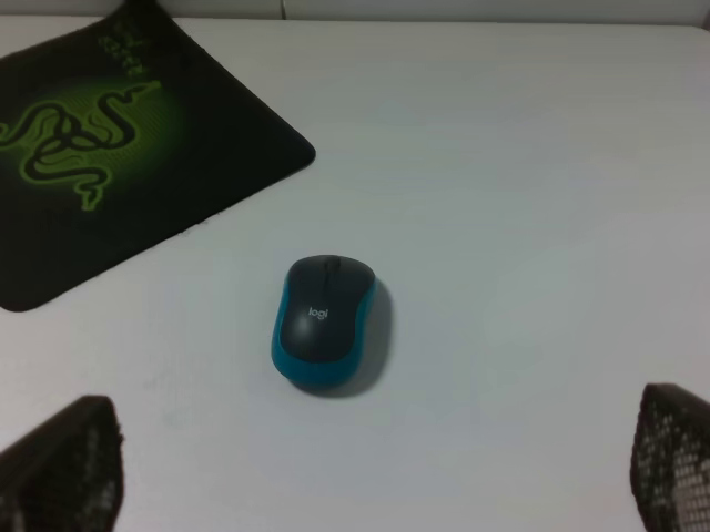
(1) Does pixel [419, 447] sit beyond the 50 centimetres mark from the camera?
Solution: nope
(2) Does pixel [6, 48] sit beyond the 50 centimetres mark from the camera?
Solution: yep
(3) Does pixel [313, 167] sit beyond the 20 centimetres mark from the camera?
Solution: yep
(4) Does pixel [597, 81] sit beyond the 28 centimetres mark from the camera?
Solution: yep
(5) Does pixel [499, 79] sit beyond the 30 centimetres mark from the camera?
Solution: yep
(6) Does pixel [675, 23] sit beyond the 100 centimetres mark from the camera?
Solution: nope
